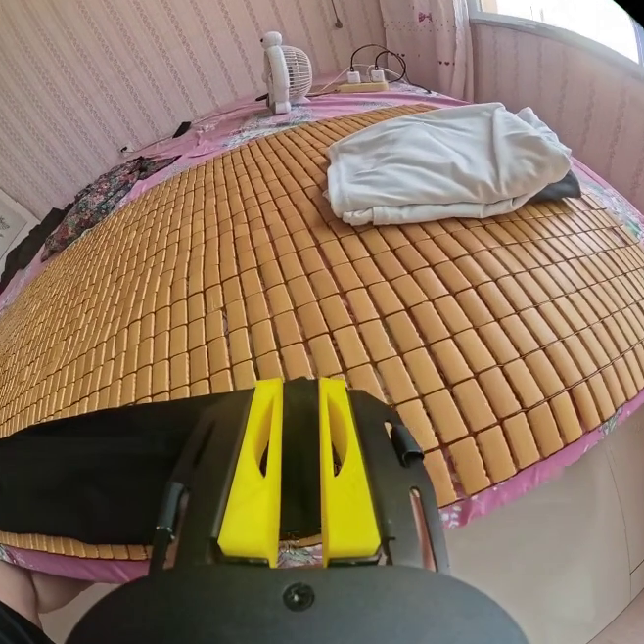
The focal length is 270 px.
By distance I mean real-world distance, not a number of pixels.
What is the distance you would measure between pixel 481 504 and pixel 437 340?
14.1 cm

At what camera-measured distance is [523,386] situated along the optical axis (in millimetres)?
184

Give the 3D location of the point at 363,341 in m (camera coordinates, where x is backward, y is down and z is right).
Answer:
(-0.240, 0.016, 0.037)

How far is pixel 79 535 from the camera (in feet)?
0.496

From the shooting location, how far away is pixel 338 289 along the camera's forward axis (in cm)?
27.8

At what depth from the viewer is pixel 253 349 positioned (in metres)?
0.255

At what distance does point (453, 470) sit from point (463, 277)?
182 millimetres

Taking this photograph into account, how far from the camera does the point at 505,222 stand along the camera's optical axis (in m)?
0.301

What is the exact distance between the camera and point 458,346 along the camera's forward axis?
0.218 m

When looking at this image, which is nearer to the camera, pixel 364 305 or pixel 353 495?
pixel 353 495

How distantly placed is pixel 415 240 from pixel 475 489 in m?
0.254

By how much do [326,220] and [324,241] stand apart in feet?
0.141

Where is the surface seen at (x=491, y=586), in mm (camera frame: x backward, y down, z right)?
(-377, 601, 442)

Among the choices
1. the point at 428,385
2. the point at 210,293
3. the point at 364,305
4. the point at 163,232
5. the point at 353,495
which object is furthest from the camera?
the point at 163,232

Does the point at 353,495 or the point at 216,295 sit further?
the point at 216,295

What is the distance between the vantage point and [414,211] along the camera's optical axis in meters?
0.306

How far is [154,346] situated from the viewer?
0.287 m

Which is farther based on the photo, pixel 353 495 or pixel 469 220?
pixel 469 220

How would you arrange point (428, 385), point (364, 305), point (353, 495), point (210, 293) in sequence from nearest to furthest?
1. point (353, 495)
2. point (428, 385)
3. point (364, 305)
4. point (210, 293)

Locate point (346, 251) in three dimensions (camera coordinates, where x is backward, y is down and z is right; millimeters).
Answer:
(-308, -80, 28)

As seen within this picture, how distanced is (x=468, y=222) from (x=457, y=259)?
0.242 feet

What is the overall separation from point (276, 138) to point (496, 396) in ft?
2.452

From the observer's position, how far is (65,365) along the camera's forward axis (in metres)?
0.323
